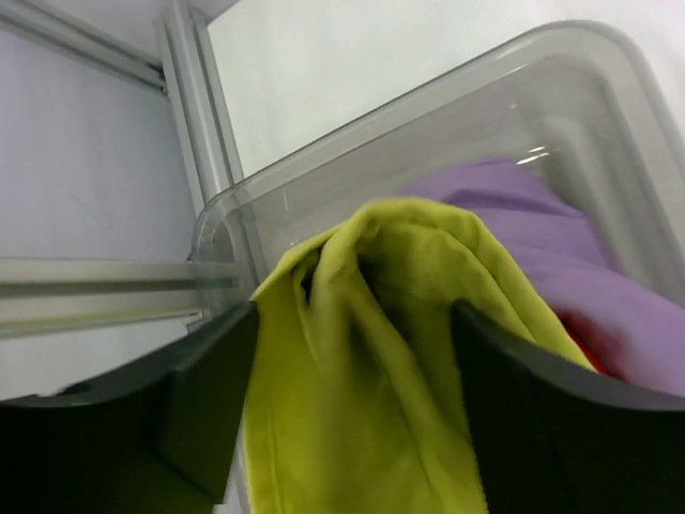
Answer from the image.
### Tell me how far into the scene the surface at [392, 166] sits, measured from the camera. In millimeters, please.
I'd say 311 millimeters.

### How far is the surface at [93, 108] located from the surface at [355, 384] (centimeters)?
45.0 centimeters or so.

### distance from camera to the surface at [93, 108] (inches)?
Around 17.1 inches.

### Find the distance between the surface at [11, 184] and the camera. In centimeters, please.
Somewhere near 34.2 centimeters.

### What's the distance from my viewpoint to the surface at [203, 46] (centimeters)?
44.6 centimeters from the camera.

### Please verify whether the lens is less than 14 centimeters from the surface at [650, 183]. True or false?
false

